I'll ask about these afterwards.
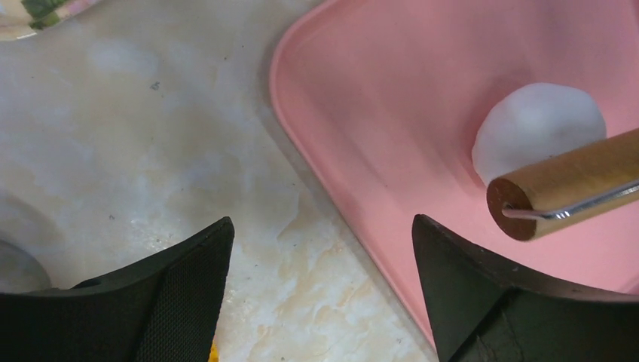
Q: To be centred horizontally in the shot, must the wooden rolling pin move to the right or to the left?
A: left
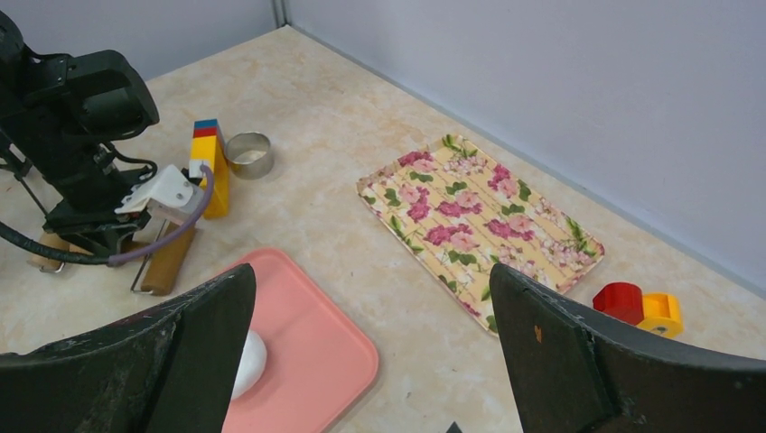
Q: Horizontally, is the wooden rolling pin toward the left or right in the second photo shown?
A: left
